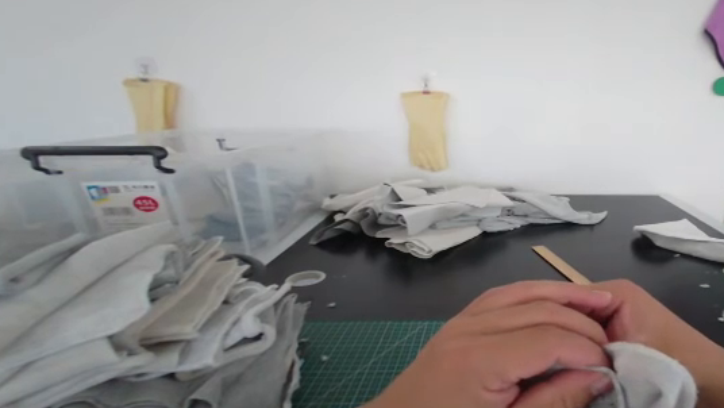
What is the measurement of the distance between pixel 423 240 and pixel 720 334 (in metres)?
0.554

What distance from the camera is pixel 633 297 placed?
196 mm

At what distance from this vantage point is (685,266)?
65.8 centimetres

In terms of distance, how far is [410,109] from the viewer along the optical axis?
1.265 meters

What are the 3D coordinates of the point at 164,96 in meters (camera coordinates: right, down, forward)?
(-0.535, -0.419, 1.495)

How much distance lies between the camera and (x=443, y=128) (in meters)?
1.242

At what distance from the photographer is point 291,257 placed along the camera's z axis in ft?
3.170

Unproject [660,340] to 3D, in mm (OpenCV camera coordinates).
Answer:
(144, 93, 173)

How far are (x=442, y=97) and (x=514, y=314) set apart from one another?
3.796 feet

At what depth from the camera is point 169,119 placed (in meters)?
1.512

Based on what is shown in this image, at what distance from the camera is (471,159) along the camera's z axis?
1.224 metres

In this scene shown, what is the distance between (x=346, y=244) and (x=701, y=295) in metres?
0.752

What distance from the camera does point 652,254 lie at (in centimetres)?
74.6

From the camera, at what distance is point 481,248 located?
100.2 centimetres

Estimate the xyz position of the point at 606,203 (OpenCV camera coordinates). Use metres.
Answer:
(0.706, 0.003, 1.083)
